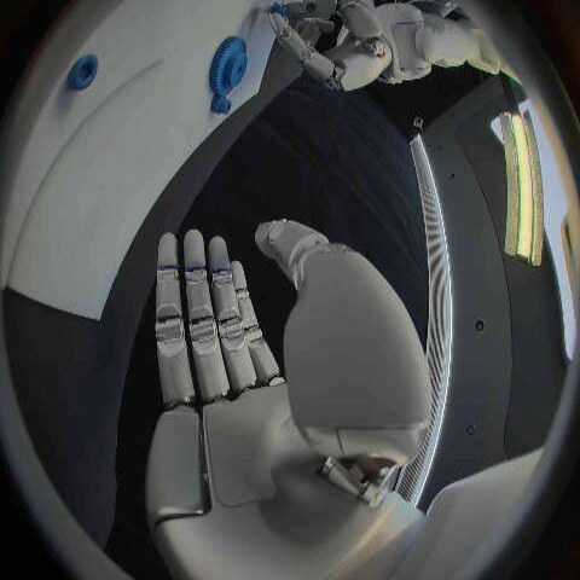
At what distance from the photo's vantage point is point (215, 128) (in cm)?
17.3
